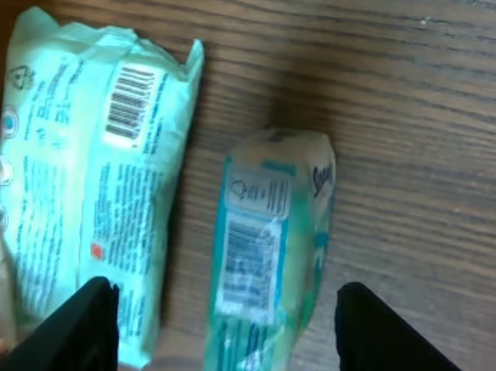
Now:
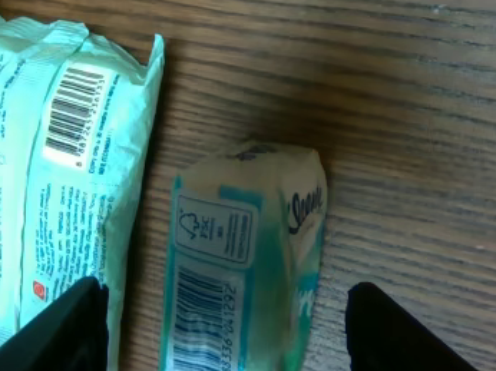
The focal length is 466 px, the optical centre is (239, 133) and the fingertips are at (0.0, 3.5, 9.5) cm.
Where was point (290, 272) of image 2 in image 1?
[313, 227]
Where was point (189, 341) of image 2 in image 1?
[236, 278]
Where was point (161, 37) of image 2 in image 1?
[199, 42]
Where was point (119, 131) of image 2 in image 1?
[168, 119]
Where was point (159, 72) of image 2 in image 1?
[200, 71]
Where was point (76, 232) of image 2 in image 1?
[131, 202]
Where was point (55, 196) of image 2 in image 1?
[113, 173]
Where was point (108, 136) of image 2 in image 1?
[159, 123]
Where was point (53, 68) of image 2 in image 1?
[110, 67]
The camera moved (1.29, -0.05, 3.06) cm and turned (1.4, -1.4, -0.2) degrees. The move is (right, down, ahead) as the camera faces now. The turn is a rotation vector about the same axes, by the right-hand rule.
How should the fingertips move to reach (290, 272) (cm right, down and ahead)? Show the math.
Match in image 1: (313, 227)
Lens distortion: small
With the camera's turn undone = (313, 227) rotated by (-1.4, 1.4, 0.2) degrees = (325, 240)
Parallax in x = 325 - 290 = 35 px
Pixels from centre = 325 - 239 = 86 px
Depth = (focal length * move right - pixels from centre * move ahead) / parallax = (466 * 1.29 - 86 * 3.06) / 35 = (601.14 - 263.16) / 35 = 337.98 / 35 = 9.7 cm
Right of the camera = (x - centre x) * depth / focal length = (290 - 239) * 9.7 / 466 = 1.1 cm
Down from the camera = (y - centre y) * depth / focal length = (272 - 133) * 9.7 / 466 = 2.9 cm
Offset = (right, down, depth) - fingertips = (1.1, 2.9, 9.7) - (0.0, 3.5, 9.5) = (1.1, -0.6, 0.2) cm
Between the fingers? yes
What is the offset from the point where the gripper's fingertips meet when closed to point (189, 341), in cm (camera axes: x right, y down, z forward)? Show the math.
Match in image 1: (236, 278)
Lens distortion: small
With the camera's turn undone = (236, 278) rotated by (-1.4, 1.4, 0.2) degrees = (247, 291)
Parallax in x = 247 - 189 = 58 px
Pixels from centre = 247 - 239 = 8 px
Depth = (focal length * move right - pixels from centre * move ahead) / parallax = (466 * 1.29 - 8 * 3.06) / 58 = (601.14 - 24.48) / 58 = 576.66 / 58 = 9.9 cm
Right of the camera = (x - centre x) * depth / focal length = (189 - 239) * 9.9 / 466 = -1.1 cm
Down from the camera = (y - centre y) * depth / focal length = (341 - 133) * 9.9 / 466 = 4.4 cm
Offset = (right, down, depth) - fingertips = (-1.1, 4.4, 9.9) - (0.0, 3.5, 9.5) = (-1.1, 0.9, 0.4) cm
Between the fingers? maybe
